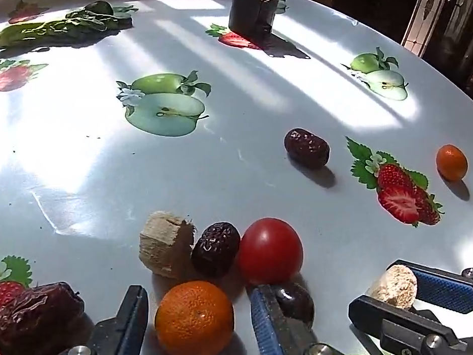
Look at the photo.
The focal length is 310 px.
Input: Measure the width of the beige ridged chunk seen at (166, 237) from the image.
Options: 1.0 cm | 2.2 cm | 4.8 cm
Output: 2.2 cm
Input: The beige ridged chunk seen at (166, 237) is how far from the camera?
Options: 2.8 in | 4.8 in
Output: 4.8 in
